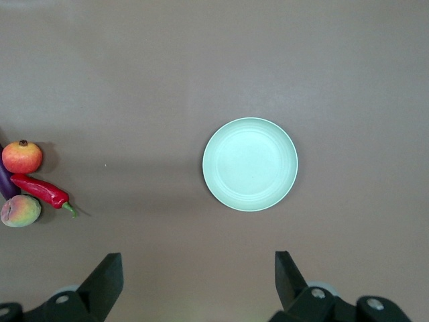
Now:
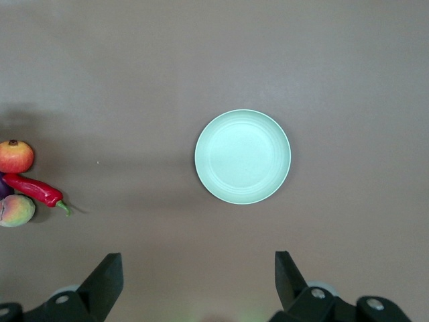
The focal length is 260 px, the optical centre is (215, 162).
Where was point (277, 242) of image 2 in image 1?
[281, 250]
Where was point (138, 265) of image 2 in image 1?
[141, 269]
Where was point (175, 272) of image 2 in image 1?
[179, 277]
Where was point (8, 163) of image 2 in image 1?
[17, 163]
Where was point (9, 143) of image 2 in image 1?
[19, 144]
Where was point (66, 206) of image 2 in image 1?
[71, 208]
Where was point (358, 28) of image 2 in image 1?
[367, 42]
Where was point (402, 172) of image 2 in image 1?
[407, 183]
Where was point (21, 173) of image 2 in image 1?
[29, 173]
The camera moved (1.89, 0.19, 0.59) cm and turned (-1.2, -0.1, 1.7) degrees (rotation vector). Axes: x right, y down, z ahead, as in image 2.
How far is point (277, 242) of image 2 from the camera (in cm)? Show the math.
Match in image 1: (281, 250)
Lens distortion: small
With the camera's turn undone = (281, 250) rotated by (1.2, 0.1, -1.7) degrees = (284, 242)
Parallax in x = 284 − 277 = 7 px, too small to triangulate
Estimated depth ≈ 66.1 cm
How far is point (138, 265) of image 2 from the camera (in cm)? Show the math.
Match in image 1: (141, 269)
Lens distortion: small
With the camera's turn undone = (141, 269) rotated by (1.2, 0.1, -1.7) degrees = (145, 265)
Parallax in x = 145 − 138 = 7 px, too small to triangulate
Estimated depth ≈ 68.4 cm
